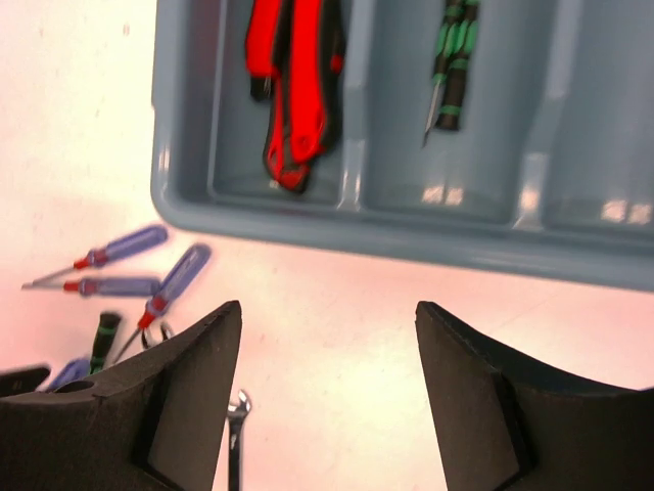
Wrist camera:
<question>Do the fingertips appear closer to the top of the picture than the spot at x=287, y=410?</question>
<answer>Yes.</answer>
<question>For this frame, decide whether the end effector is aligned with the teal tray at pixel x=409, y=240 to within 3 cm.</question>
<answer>No.</answer>
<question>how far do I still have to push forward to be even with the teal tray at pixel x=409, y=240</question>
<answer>That'd be 3.3 in.</answer>
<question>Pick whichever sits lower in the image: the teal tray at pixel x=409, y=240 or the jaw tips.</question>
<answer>The jaw tips are lower in the image.</answer>
